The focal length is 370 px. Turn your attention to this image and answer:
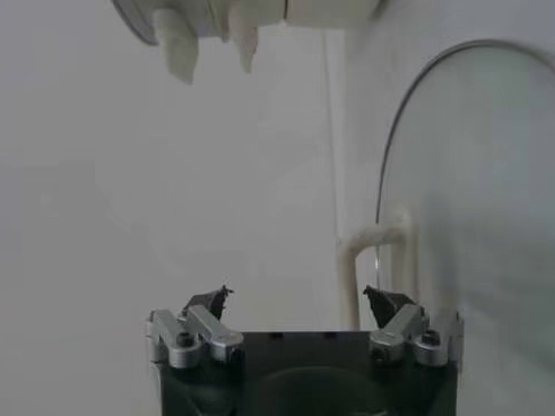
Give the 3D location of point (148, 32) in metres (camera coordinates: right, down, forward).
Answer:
(-0.108, -0.147, 0.312)

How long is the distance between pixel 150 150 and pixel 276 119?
21.2 cm

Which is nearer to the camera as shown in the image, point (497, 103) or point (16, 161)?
point (497, 103)

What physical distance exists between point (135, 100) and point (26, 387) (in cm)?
50.5

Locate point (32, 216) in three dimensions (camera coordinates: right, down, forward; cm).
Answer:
(-39.8, 1.4, 59.9)

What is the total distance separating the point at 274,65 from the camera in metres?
0.609

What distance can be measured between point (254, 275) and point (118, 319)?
23.8 cm

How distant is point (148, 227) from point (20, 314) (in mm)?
252

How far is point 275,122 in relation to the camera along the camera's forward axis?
0.618 metres

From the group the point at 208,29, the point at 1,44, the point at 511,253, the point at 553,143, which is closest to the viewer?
the point at 553,143

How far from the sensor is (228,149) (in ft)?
2.023

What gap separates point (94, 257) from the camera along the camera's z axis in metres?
0.608

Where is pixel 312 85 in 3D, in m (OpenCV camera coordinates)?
(0.058, -0.202, 0.615)

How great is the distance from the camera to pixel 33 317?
604mm

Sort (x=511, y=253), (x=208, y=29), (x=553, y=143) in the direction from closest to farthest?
(x=553, y=143) → (x=511, y=253) → (x=208, y=29)

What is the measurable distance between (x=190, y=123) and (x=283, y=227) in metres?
0.229

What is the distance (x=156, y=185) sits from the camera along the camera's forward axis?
611 mm

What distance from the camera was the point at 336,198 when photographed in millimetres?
630

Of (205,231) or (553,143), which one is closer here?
(553,143)

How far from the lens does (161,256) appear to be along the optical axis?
0.615 m

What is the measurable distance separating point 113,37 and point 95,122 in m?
0.139

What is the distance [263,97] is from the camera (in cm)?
61.3

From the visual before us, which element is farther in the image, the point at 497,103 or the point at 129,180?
the point at 129,180
